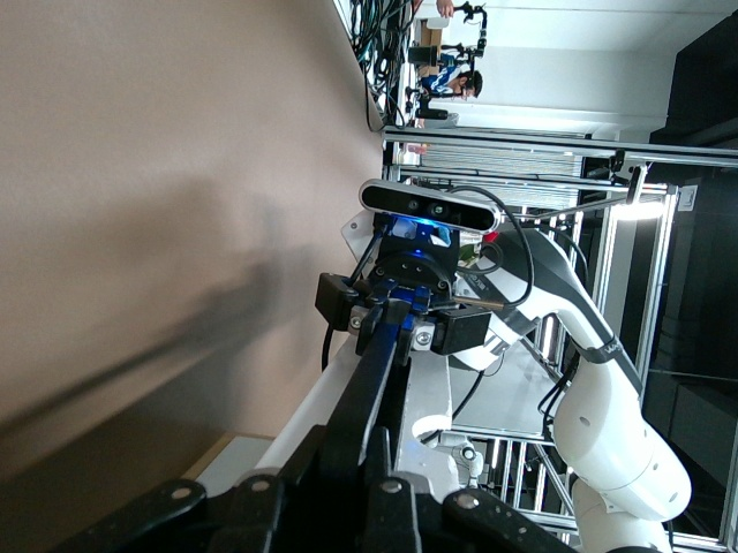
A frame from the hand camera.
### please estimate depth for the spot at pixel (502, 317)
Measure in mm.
Approximately 528 millimetres

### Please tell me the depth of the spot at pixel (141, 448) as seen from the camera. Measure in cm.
Approximately 28.8 centimetres

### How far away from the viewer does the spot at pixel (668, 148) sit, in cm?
Approximately 126.2 centimetres

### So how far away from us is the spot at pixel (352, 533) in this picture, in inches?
Approximately 5.0 inches

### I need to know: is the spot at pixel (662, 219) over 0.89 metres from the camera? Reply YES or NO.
YES

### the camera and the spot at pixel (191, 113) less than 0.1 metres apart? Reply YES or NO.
NO

